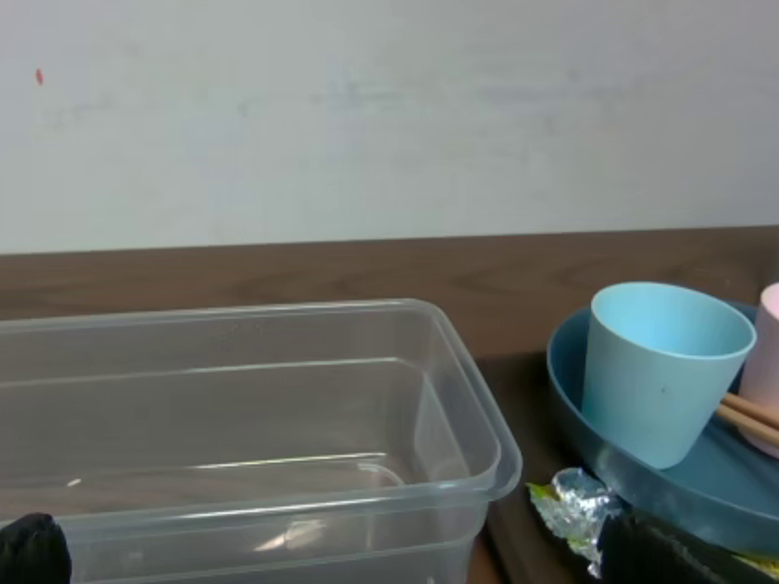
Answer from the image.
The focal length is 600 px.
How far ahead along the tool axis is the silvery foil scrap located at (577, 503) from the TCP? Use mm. About 153 mm, forward only.
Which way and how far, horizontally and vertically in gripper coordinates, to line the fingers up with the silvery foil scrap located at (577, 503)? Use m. The in-plane displacement from the gripper axis to the silvery foil scrap located at (577, 503) amounts to 0.120 m to the right and 0.130 m down.
